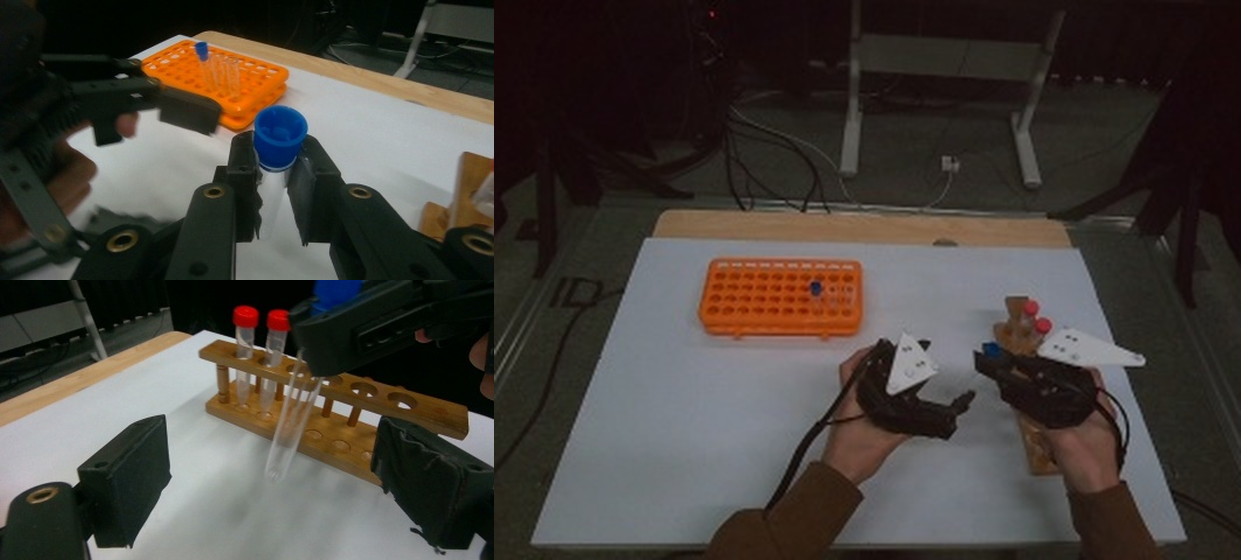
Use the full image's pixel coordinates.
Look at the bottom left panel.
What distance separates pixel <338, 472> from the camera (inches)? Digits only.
9.9
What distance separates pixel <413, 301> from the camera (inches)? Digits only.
3.3
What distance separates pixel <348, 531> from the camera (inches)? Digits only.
8.2
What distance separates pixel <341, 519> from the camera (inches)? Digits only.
8.5
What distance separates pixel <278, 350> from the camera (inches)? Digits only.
9.2
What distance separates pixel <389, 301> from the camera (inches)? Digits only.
3.3
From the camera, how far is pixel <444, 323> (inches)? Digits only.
3.3
